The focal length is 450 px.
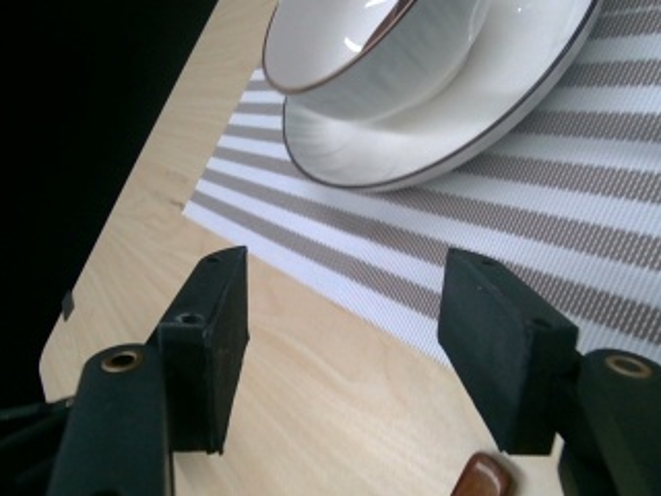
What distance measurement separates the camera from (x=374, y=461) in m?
0.193

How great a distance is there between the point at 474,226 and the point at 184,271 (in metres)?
0.248

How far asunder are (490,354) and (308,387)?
162 mm

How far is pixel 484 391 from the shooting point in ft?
0.286

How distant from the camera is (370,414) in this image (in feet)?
0.664

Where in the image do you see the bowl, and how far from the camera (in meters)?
(381,52), 0.174 meters

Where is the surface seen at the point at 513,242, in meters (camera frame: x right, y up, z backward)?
(0.074, 0.002, -0.187)

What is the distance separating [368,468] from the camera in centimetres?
19.4

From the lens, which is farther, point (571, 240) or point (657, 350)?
point (571, 240)

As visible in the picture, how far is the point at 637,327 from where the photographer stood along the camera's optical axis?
15.0 cm

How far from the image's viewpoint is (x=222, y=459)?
25.6 cm

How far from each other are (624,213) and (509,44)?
0.331ft

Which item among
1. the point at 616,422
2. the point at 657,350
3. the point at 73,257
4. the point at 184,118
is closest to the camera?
the point at 616,422

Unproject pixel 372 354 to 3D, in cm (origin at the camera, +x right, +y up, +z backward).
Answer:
(2.0, -5.0, -21.4)

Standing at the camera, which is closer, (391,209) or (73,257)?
(391,209)

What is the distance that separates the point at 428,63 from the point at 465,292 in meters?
0.125

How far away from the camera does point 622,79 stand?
18.2cm

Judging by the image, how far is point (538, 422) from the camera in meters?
0.077
